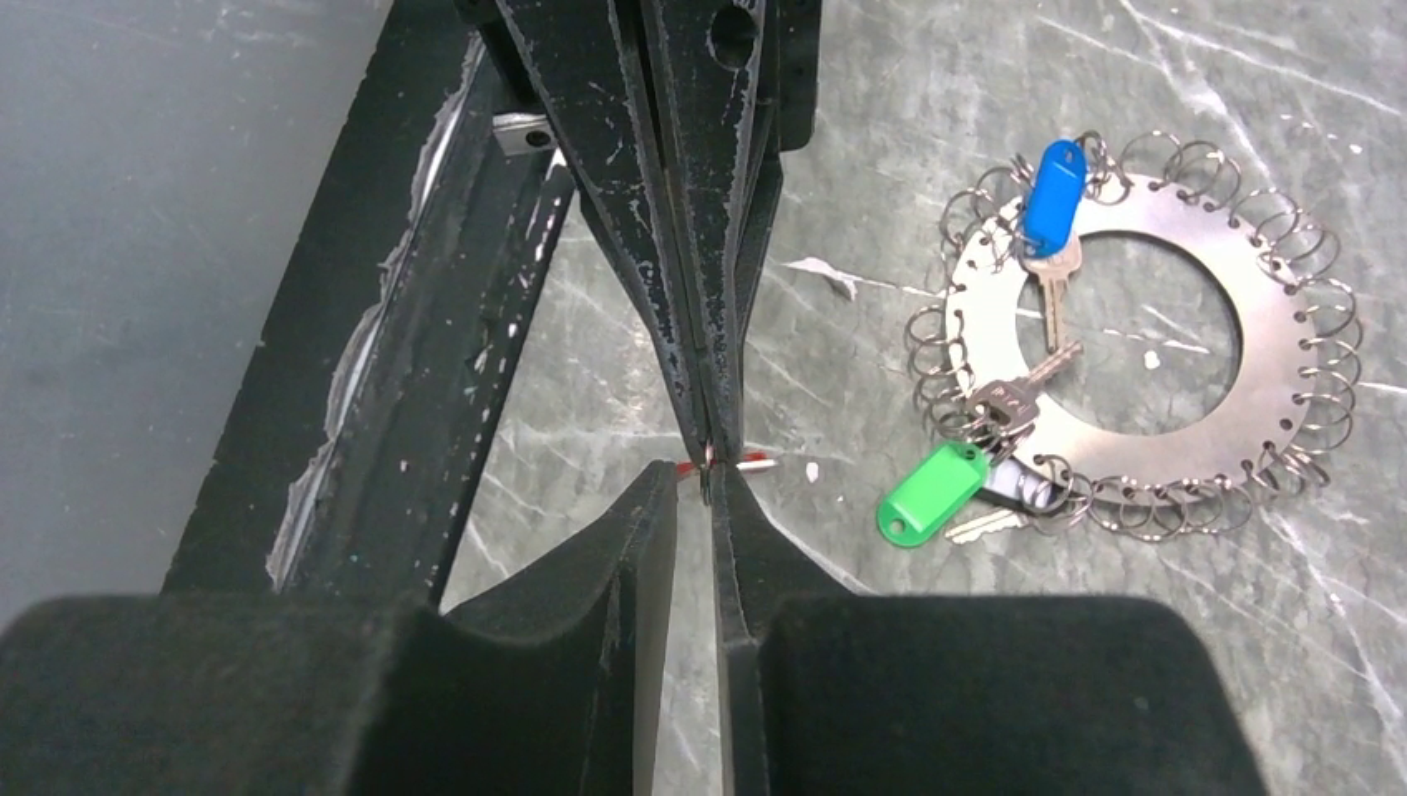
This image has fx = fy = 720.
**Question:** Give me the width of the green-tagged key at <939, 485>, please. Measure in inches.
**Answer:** 0.8 inches.

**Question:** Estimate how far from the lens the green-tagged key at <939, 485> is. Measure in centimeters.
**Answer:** 27.7 centimeters.

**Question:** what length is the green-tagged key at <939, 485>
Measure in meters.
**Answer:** 0.049 meters.

